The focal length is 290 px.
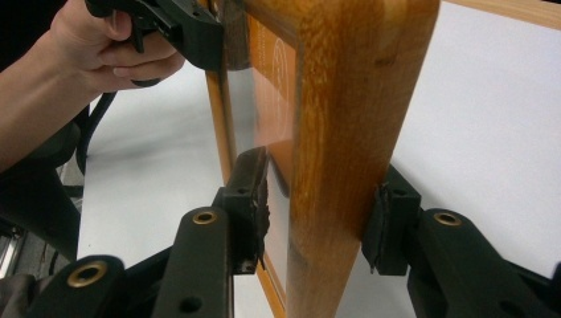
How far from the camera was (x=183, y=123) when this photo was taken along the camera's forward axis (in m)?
0.34

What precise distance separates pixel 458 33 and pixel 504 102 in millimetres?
132

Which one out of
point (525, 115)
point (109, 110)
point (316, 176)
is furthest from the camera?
point (109, 110)

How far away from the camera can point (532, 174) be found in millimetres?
194

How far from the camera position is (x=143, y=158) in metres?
0.32

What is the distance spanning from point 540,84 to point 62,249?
2.064 ft

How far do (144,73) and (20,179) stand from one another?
0.25 m

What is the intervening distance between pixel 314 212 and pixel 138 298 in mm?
44

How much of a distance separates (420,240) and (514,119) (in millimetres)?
225

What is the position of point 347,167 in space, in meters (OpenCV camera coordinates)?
(0.016, 0.002, 0.067)

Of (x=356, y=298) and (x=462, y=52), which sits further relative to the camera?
(x=462, y=52)

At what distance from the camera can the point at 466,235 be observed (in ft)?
0.21

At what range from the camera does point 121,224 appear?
0.842ft

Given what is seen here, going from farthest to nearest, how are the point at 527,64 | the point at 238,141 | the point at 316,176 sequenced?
the point at 527,64 > the point at 238,141 > the point at 316,176

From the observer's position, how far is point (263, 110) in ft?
0.31

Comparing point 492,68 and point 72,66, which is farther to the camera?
point 492,68

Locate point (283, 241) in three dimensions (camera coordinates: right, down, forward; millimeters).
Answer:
(1, 28, 97)

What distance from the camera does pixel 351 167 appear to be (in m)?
0.07

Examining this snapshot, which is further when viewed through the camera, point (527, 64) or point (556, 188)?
point (527, 64)

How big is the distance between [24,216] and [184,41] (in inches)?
16.31

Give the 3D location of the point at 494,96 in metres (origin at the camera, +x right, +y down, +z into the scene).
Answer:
(0.188, -0.055, 0.250)

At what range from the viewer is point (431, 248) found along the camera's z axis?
0.06m

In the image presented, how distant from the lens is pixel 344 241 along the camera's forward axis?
8.4 centimetres
